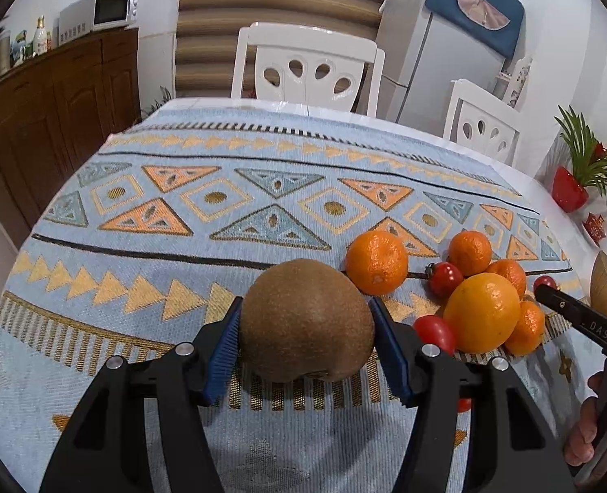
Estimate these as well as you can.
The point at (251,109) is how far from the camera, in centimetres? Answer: 37.7
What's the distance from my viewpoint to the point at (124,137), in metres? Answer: 0.240
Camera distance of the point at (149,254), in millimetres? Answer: 148
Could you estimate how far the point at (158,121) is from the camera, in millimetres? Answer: 291
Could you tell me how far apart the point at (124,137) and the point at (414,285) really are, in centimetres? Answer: 36.2
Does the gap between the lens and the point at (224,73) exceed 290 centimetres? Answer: No
